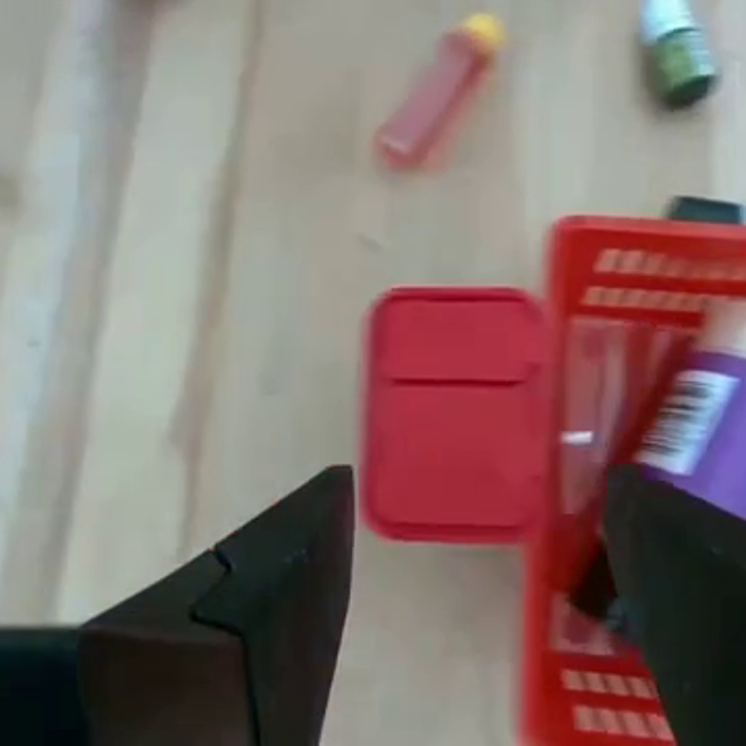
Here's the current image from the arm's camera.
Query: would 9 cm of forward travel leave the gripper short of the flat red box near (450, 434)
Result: Nope.
